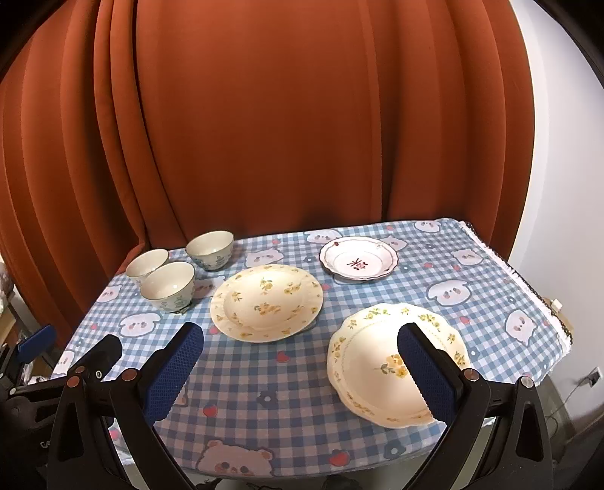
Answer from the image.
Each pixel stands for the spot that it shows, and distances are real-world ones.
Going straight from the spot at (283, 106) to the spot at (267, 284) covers 0.419 m.
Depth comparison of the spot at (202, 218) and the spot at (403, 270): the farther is the spot at (202, 218).
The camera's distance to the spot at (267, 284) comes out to 0.475 m.
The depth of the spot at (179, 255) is 0.634 m.
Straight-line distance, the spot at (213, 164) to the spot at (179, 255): 0.291 m.
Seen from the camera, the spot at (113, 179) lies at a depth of 0.461 m.
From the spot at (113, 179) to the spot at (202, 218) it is 0.305 m.
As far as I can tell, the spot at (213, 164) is 0.537 m from the camera.
